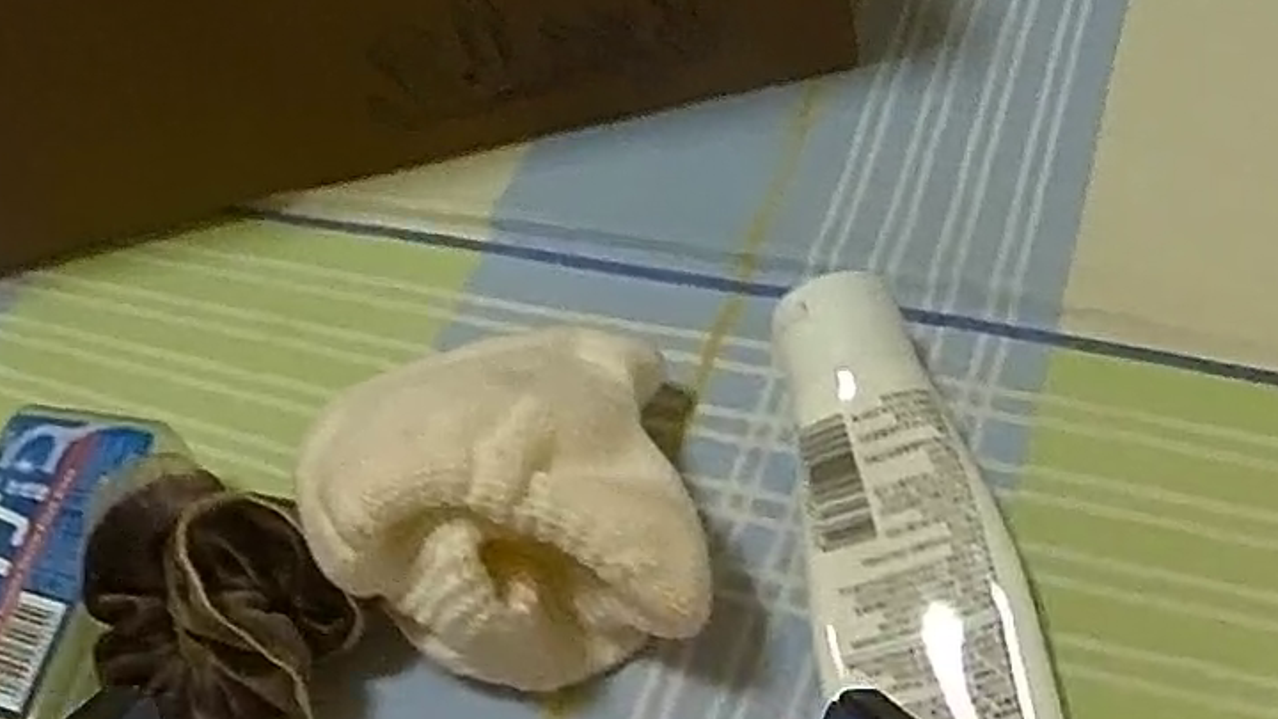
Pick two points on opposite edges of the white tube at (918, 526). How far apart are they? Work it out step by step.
Physical span ≈ 3.8 cm
Edges: (808, 556), (997, 506)
Span in the image = √((997 - 808)² + (556 - 506)²) = 196 px
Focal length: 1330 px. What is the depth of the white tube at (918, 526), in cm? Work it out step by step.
Distance = focal length × physical span / span in the image = 1330 × 3.8 / 196 = 25.8 cm
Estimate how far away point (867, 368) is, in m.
0.256
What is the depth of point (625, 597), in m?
0.235
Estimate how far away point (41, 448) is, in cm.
30.9
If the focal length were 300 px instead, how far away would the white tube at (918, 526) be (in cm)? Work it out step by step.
Distance = focal length × physical span / span in the image = 300 × 3.8 / 196 = 5.8 cm
